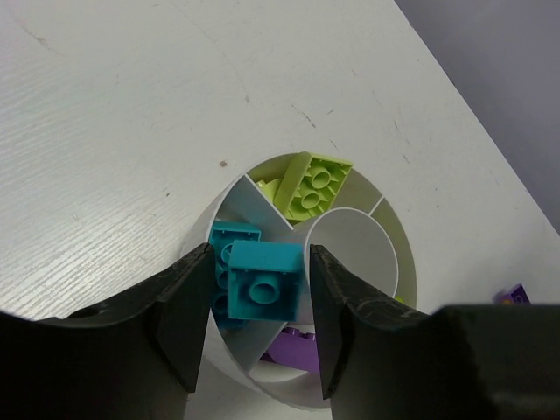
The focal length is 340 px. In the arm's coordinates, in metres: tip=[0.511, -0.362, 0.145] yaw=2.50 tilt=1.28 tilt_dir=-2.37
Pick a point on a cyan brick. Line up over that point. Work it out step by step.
Cyan brick: pixel (263, 282)
Going straight down, the gripper lands at: (255, 254)
Error right in the image ≈ 0.005 m
Error up in the image ≈ -0.011 m
Image right, in the arm's axes = (cos(yaw), sin(yaw)) = (cos(2.50), sin(2.50)) = (-0.801, 0.598)
Image up, in the arm's axes = (-sin(yaw), cos(yaw)) = (-0.598, -0.801)
Move = error right · image right + error up · image up = 0.005 · (-0.801, 0.598) + (-0.011) · (-0.598, -0.801) = (0.003, 0.012) m
Target = tip + move = (0.511, -0.362) + (0.003, 0.012) = (0.514, -0.350) m
Distance to move = √(0.003² + 0.012²) = 0.012 m
Lined up to begin with (within 0.02 m)? 0.012 < 0.02, so yes
